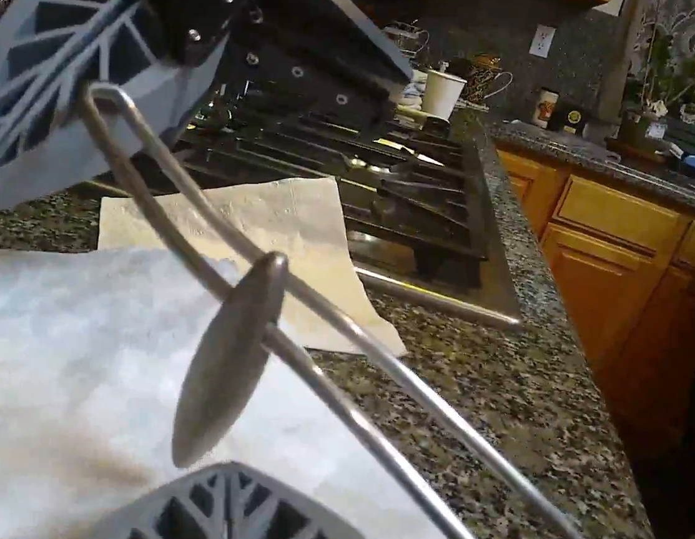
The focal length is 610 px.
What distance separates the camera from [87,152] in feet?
0.432

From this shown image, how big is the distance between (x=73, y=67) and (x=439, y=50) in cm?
237.9

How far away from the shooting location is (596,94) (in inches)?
94.09

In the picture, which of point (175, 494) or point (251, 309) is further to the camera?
point (251, 309)

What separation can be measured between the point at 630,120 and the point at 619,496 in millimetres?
2219

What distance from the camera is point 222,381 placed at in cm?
12.3

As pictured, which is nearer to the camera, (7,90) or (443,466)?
(7,90)

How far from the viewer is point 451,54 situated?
234.8 cm

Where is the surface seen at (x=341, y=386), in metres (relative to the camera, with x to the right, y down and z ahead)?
(0.000, 0.054, 0.284)

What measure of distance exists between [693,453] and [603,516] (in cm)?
194.1

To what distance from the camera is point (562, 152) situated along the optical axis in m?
1.911

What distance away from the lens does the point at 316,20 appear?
0.575 feet

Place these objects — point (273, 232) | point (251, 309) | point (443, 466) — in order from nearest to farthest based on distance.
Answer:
point (251, 309) → point (443, 466) → point (273, 232)

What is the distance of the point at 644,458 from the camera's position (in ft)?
6.879

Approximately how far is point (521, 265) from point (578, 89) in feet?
6.812

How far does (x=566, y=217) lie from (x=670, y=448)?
898mm

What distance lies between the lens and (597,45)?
2343 millimetres

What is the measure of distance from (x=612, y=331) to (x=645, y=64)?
108.4 centimetres

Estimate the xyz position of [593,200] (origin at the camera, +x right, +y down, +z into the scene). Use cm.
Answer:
(74.7, -20.9, 192.4)

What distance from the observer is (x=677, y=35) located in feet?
8.014

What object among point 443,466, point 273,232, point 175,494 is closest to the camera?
point 175,494

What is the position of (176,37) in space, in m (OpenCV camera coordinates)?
(-0.039, -0.057, 0.143)
